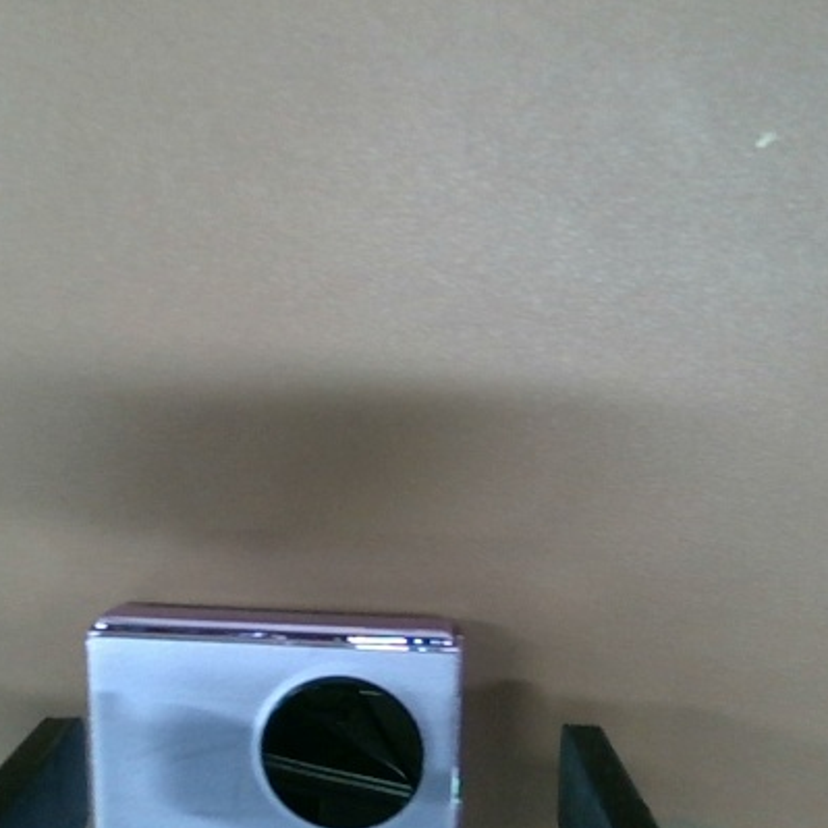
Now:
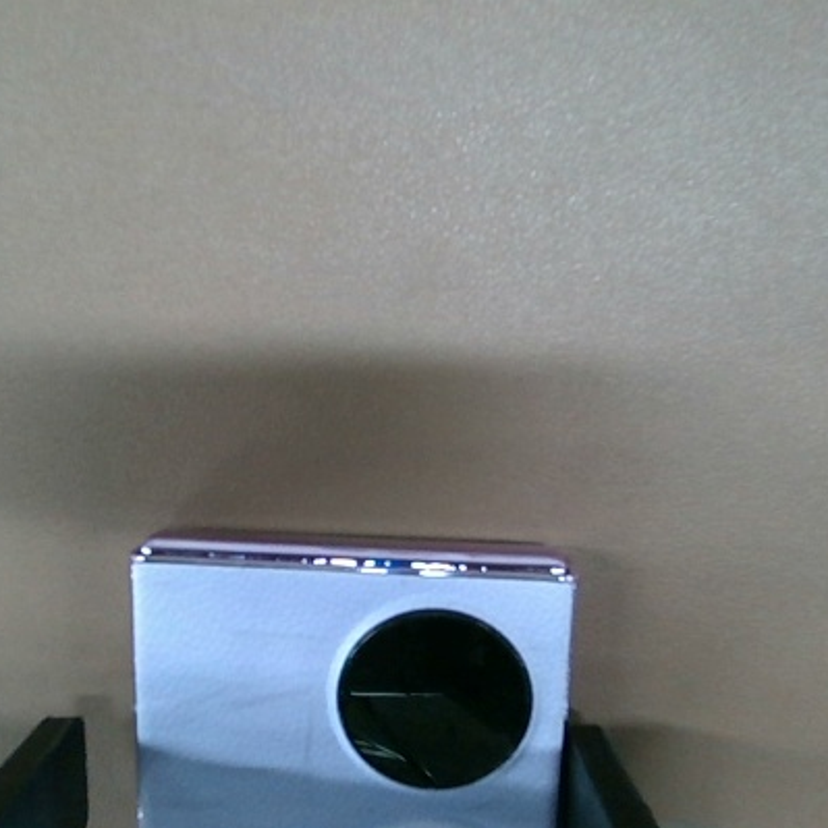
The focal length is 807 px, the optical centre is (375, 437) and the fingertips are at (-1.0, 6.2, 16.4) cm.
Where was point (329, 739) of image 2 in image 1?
[254, 788]
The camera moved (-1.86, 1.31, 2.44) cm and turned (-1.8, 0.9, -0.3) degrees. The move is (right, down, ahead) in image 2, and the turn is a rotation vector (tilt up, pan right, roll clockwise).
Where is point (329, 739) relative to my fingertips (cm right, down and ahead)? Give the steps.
Same point in image 1: (254, 788)
Lens distortion: small
Corrected for the turn = (254, 788) rotated by (1.8, -0.9, 0.3) degrees = (241, 758)
Parallax in x = 241 - 329 = -88 px
Pixels from centre = 241 - 375 = -134 px
Depth = (focal length · move right - pixels from centre · move ahead) / parallax = (807 · (-1.86) - (-134) · 2.44) / (-88) = (-1501.02 - (-326.96)) / (-88) = -1174.06 / (-88) = 13.3 cm
Right of the camera = (x - centre x) · depth / focal length = (329 - 375) · 13.3 / 807 = -0.8 cm
Down from the camera = (y - centre y) · depth / focal length = (739 - 437) · 13.3 / 807 = 5.0 cm
Offset = (right, down, depth) - fingertips = (-0.8, 5.0, 13.3) - (-1.0, 6.2, 16.4) = (0.2, -1.2, -3.1) cm
Is that point where the fingertips would close? maybe
